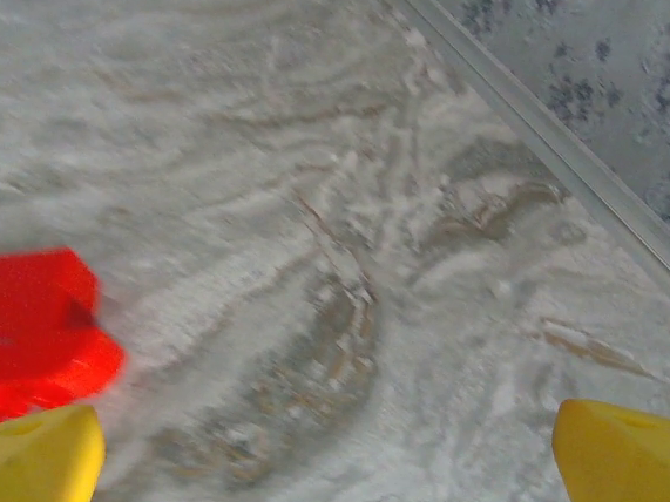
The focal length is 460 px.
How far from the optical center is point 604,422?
8.0 cm

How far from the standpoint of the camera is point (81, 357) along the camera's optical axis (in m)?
0.168

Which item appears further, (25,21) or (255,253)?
(25,21)

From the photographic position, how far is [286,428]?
0.188 m

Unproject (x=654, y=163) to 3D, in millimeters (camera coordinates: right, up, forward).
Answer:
(205, 56, 297)

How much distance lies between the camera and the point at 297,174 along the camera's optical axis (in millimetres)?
257

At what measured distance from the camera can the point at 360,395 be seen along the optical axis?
19.6 cm

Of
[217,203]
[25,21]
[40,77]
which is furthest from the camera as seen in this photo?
[25,21]

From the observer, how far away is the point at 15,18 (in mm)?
321

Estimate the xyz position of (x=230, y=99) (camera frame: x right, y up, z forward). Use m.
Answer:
(-0.066, 0.096, 0.287)

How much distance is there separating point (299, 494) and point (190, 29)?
11.94 inches

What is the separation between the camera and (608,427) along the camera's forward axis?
7.9 centimetres

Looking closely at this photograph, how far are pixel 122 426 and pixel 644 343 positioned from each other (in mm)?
235

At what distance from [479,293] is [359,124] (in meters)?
0.125

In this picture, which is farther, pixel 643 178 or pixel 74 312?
pixel 643 178

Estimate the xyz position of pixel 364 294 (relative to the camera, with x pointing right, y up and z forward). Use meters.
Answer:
(0.014, -0.021, 0.221)

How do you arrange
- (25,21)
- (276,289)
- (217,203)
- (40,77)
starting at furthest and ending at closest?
(25,21)
(40,77)
(217,203)
(276,289)

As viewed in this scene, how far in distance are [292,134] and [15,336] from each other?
17.4 cm

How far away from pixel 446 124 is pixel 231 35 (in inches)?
6.42

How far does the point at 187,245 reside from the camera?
231 mm

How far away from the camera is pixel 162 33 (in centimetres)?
31.8

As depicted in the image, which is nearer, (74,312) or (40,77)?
(74,312)

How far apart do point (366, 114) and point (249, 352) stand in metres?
0.163
